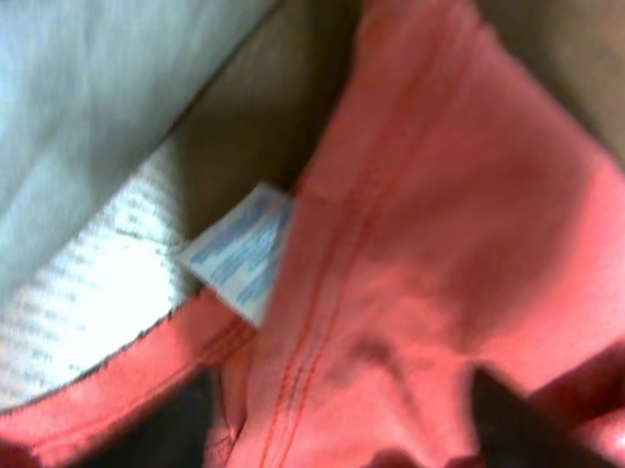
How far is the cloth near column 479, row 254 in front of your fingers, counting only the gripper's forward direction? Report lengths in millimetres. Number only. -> 27
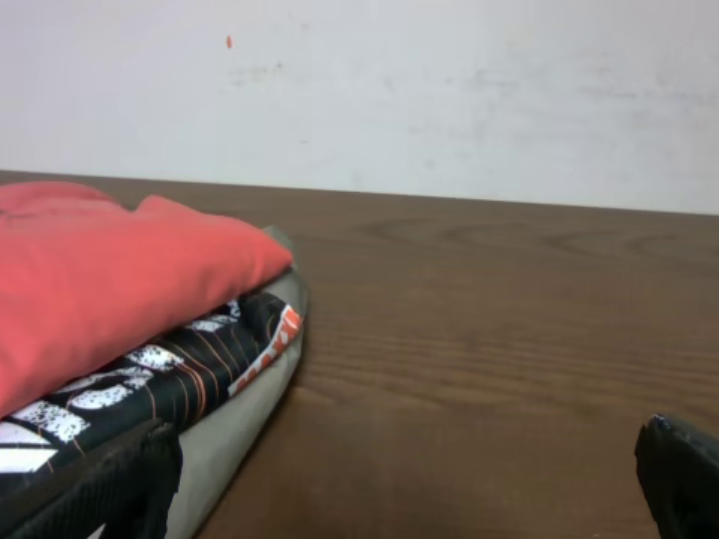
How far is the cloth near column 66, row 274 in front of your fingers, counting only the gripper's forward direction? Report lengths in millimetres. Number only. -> 149
